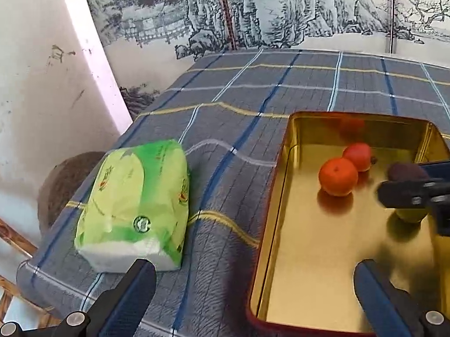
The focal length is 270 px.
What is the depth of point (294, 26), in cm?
69.1
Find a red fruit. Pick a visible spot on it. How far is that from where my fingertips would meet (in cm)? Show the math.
Where the fingertips would meet: pixel (254, 258), depth ~ 13.1 cm
Red fruit: pixel (338, 176), depth ~ 24.9 cm
Ahead = object depth - fingertip depth = 24.9 - 13.1 = 11.8 cm
Right of the fingertips ~ 8.0 cm
Down from the fingertips ~ -4.6 cm
Distance = sqrt(ahead**2 + right**2 + down**2) = sqrt(11.8**2 + 8.0**2 + (-4.6)**2) = 15.0 cm
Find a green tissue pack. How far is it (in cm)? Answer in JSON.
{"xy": [136, 209], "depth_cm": 21.7}
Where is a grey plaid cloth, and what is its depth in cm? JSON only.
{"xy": [229, 109], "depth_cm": 41.2}
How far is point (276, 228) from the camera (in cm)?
24.4
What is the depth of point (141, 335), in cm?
18.7
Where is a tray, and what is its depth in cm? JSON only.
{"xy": [316, 237], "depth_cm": 23.5}
